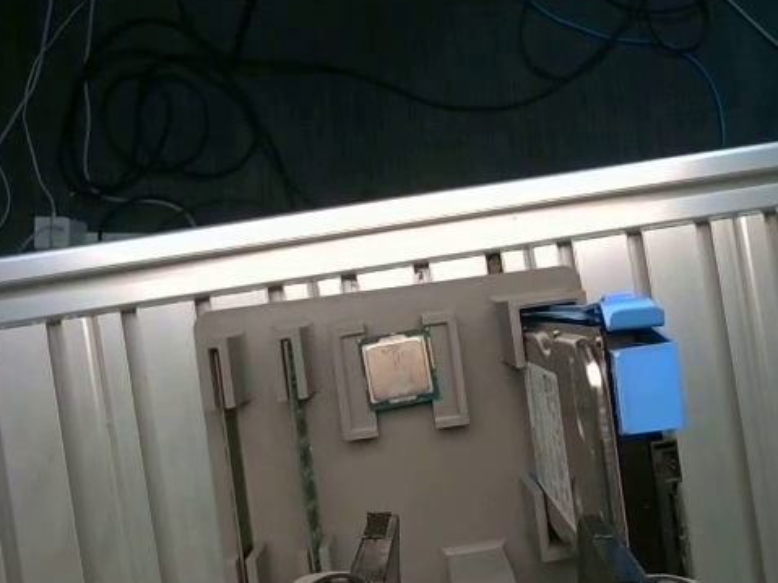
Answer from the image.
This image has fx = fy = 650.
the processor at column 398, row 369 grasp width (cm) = 3.6
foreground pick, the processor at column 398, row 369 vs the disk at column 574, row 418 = disk
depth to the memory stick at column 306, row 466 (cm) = 32.0
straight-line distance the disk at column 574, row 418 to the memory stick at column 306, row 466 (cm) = 15.4
